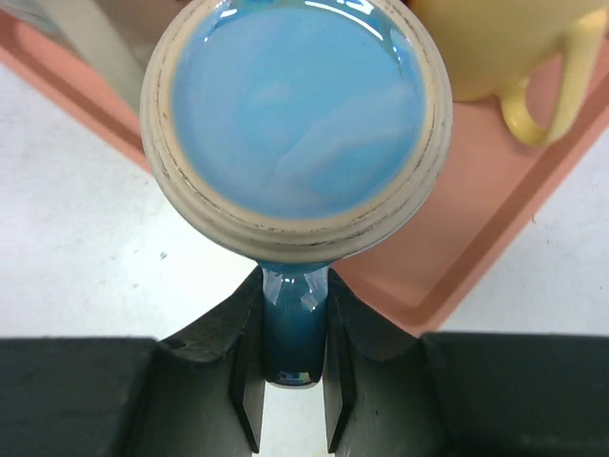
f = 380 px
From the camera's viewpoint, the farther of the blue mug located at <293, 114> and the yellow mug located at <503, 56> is the yellow mug.
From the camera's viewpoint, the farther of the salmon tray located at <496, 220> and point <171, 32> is the salmon tray located at <496, 220>.
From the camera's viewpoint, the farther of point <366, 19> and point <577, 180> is point <577, 180>.
